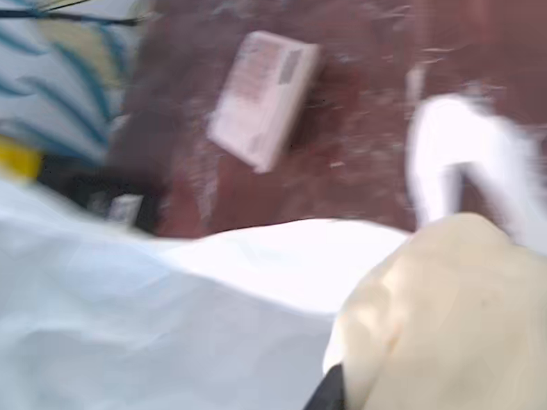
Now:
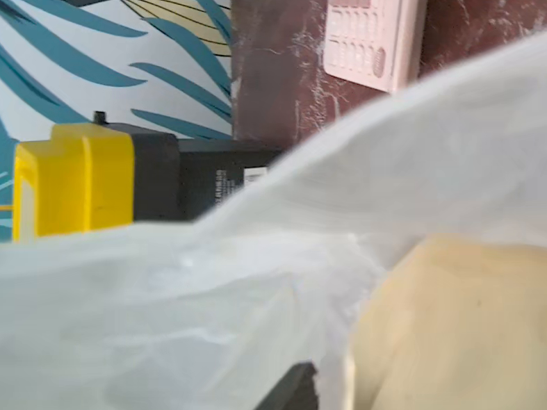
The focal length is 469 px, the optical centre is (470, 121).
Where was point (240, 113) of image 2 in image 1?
[118, 143]
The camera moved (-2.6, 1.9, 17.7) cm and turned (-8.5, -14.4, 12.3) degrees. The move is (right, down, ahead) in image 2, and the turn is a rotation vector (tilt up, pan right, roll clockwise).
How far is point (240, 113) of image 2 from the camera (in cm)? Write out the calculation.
Same point in image 1: (118, 143)
Lens distortion: small
With the camera's turn undone = (118, 143) rotated by (8.5, 14.4, -12.3) degrees = (280, 128)
Parallax in x = 280 - 240 = 40 px
Pixels from centre = 280 - 470 = -190 px
Depth = (focal length * move right - pixels from centre * move ahead) / parallax = (469 * (-2.6) - (-190) * 17.7) / 40 = (-1219.4 - (-3363)) / 40 = 2143.6 / 40 = 53.6 cm
